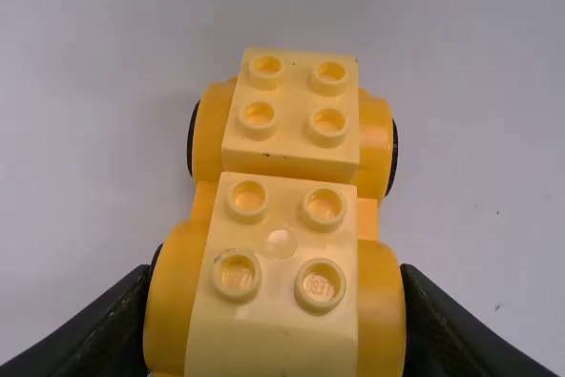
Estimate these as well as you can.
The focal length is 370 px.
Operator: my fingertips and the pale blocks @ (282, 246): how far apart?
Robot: 25 millimetres
